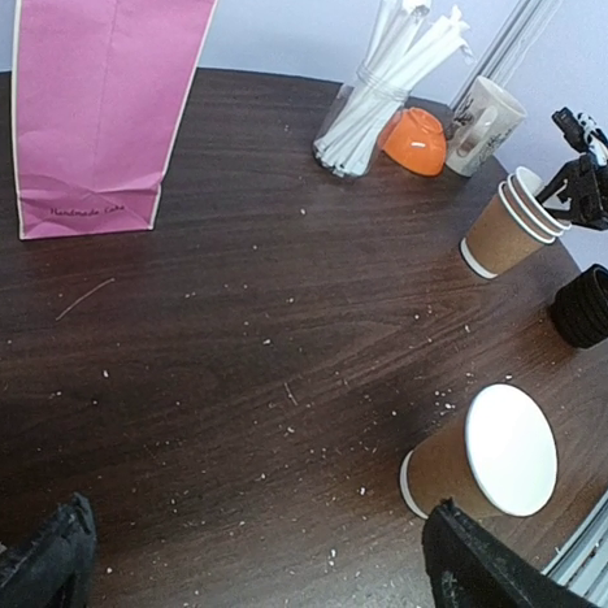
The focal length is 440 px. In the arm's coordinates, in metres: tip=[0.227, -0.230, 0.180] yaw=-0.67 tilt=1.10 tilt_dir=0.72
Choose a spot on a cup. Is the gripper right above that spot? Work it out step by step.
Cup: pixel (493, 461)
Where the gripper would land: (165, 559)
Offset right in the picture ≈ 0.171 m
Offset up in the picture ≈ 0.046 m
Picture right, in the arm's axes = (cos(yaw), sin(yaw)) = (cos(-0.67), sin(-0.67)) = (0.784, -0.621)
Picture up, in the arm's axes = (-sin(yaw), cos(yaw)) = (0.621, 0.784)
Move = offset right · picture right + offset up · picture up = 0.171 · (0.784, -0.621) + 0.046 · (0.621, 0.784) = (0.163, -0.070) m
Goal = tip + move = (0.227, -0.230) + (0.163, -0.070) = (0.390, -0.300) m
Distance to move = √(0.163² + (-0.070)²) = 0.177 m
Lined up (within 0.02 m)? 0.177 ≥ 0.02, so no
